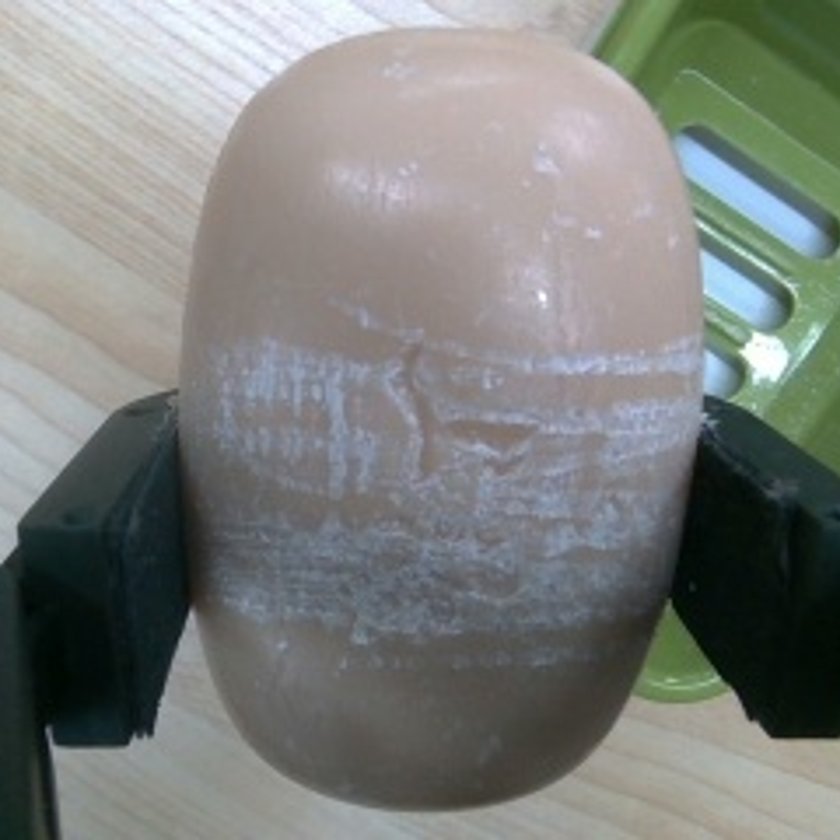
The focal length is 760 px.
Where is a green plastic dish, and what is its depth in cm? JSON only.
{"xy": [827, 96], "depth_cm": 15.2}
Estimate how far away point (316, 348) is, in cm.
7.3
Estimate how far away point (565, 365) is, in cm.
7.2
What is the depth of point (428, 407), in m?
0.07
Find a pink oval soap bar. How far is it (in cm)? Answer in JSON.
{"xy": [439, 355], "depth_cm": 7.1}
